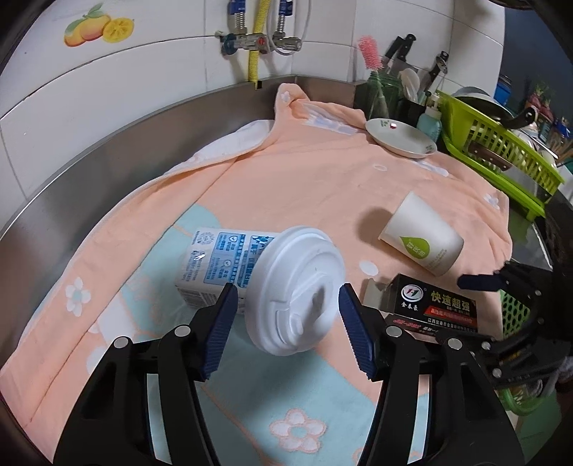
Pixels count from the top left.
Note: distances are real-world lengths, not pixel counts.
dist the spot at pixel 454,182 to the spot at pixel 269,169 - 367 millimeters
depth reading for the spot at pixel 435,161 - 415 millimeters
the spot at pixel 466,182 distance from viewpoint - 356 millimeters
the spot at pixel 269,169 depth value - 332 millimeters
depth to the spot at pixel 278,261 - 121 millimeters
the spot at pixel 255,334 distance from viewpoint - 116 millimeters
